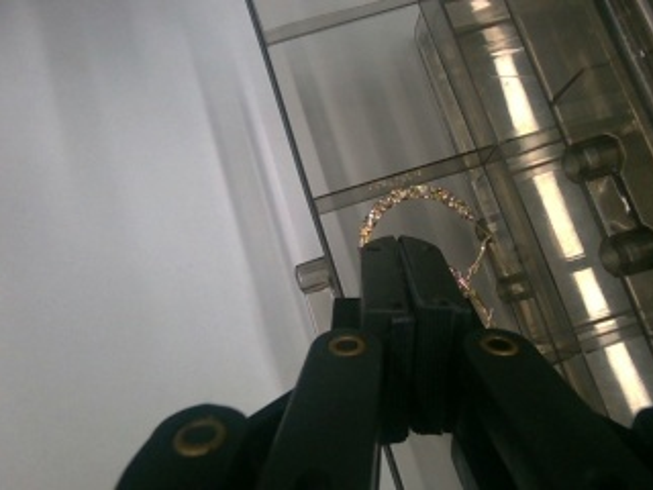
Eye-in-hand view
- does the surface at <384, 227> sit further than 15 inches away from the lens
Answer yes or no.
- no
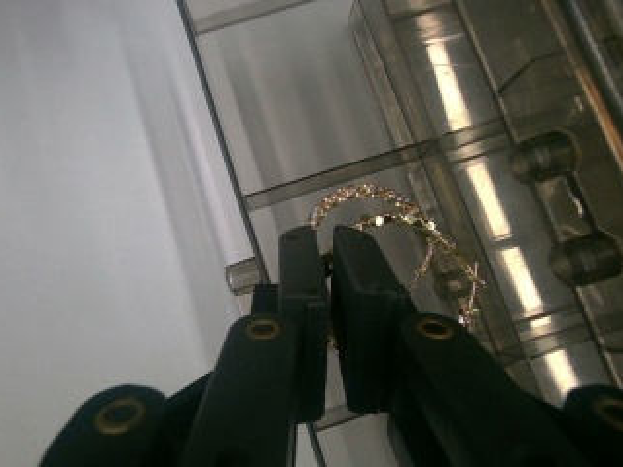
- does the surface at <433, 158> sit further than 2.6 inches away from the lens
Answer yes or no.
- yes
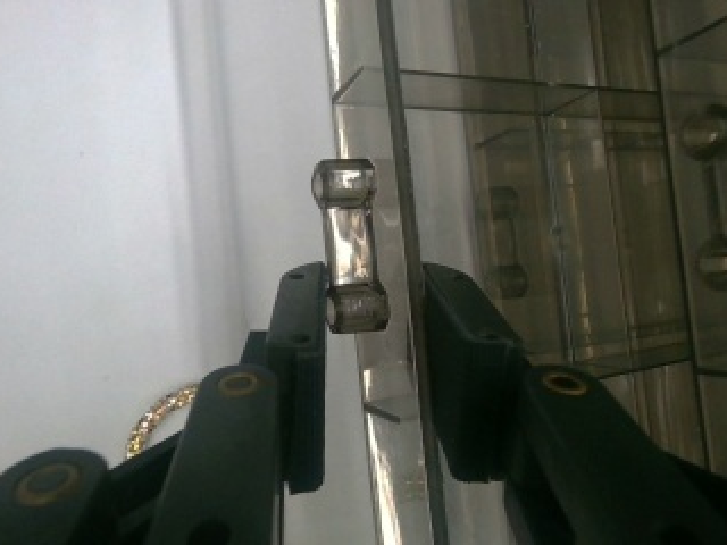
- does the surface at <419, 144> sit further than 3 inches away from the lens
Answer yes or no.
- yes
